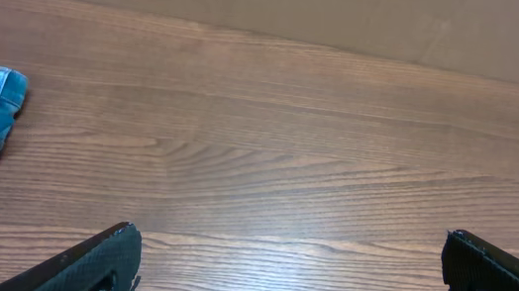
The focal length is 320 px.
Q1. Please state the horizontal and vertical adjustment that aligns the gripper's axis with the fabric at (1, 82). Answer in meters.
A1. 0.332 to the left / 0.041 down

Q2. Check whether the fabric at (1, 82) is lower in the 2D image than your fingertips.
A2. no

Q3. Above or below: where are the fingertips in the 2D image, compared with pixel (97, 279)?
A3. above

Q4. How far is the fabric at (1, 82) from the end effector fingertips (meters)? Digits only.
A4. 0.434

